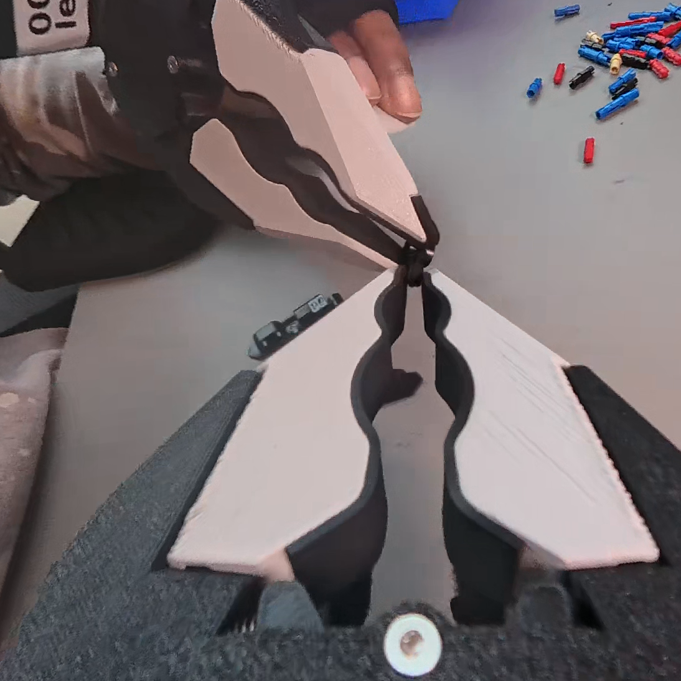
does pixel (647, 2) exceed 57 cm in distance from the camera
No
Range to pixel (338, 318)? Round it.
11 cm
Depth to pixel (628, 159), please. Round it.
22 cm
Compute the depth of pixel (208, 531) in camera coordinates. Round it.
7 cm
